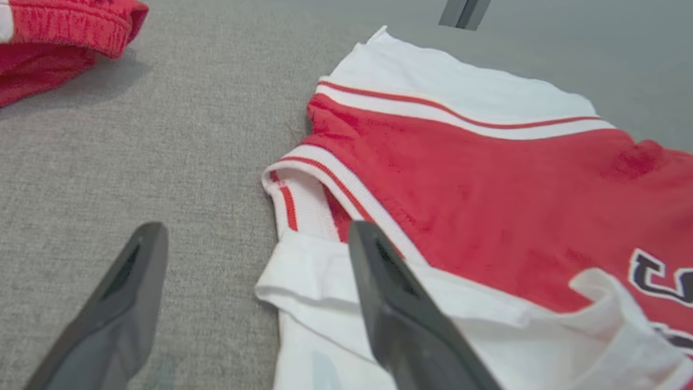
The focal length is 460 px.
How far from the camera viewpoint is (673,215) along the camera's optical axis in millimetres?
226

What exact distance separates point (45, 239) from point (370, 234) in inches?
4.61

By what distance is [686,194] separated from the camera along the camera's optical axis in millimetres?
242

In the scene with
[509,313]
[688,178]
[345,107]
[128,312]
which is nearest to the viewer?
[128,312]

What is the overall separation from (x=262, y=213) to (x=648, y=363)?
12.8cm

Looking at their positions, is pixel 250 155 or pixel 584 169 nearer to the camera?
pixel 250 155

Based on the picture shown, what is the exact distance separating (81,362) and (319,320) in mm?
88

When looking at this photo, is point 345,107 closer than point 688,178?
Yes

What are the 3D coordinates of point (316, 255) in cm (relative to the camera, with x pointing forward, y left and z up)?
(15.9, 1.1, -2.1)

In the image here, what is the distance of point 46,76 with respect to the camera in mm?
190

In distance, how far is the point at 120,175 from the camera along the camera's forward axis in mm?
169

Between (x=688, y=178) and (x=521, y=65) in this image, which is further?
(x=521, y=65)

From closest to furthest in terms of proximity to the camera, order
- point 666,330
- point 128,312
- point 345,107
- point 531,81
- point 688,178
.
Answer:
1. point 128,312
2. point 666,330
3. point 345,107
4. point 688,178
5. point 531,81

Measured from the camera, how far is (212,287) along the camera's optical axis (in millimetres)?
149

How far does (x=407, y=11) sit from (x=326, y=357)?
60.8cm

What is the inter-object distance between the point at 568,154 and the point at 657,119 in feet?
0.416

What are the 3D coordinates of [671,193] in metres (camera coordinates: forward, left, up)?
(0.242, -0.152, 0.001)

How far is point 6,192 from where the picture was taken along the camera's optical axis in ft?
0.495

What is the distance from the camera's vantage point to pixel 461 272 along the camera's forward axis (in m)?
0.176

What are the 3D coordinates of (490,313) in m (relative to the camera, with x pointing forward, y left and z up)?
(0.153, -0.043, -0.037)

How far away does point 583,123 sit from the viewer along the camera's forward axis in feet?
0.874

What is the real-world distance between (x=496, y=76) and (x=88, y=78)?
23.1 centimetres

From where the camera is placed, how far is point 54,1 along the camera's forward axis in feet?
0.536
